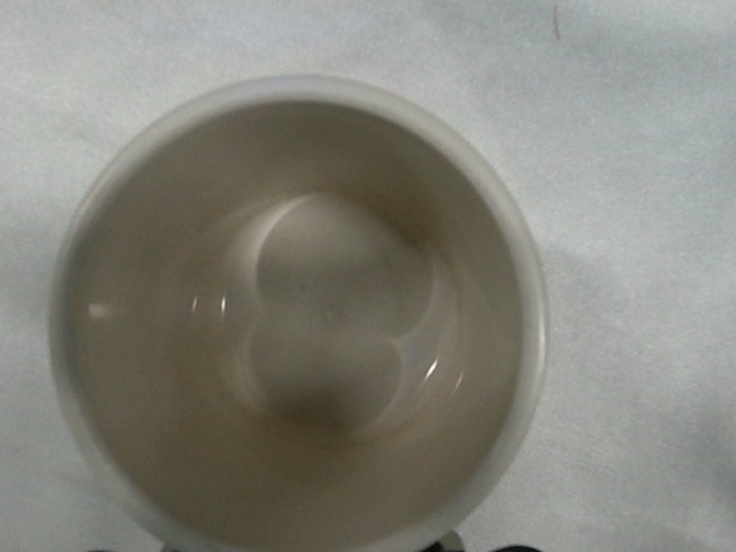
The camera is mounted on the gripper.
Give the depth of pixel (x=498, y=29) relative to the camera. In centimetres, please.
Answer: 19.2 cm or so.
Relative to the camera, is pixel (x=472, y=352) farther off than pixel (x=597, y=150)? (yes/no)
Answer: No.
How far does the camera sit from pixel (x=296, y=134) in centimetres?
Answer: Around 12.6 cm.
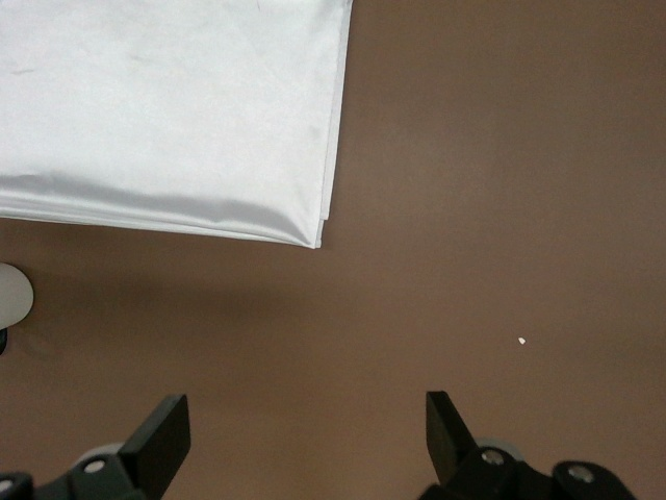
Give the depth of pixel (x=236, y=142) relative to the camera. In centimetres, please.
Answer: 51.8 cm or so.
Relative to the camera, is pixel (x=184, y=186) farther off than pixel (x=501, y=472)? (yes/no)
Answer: Yes.
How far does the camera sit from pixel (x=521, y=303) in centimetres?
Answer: Around 56.0 cm.
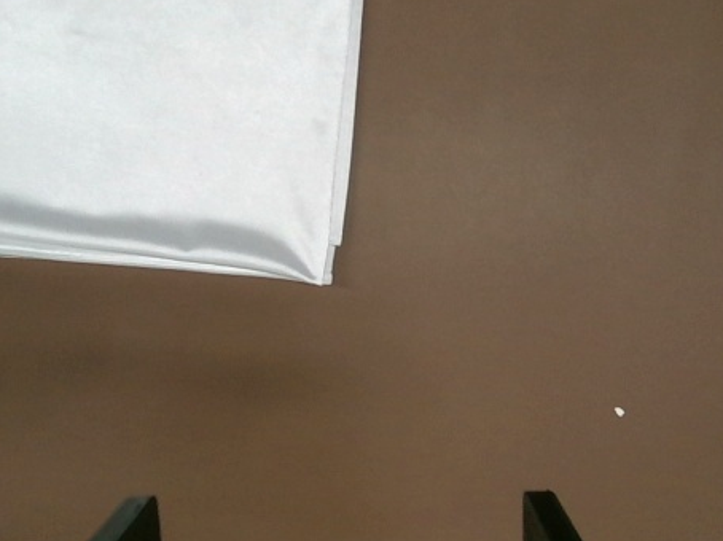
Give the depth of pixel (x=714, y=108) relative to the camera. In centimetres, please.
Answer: 58.0 cm or so.
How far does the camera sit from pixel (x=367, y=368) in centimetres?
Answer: Around 60.4 cm.
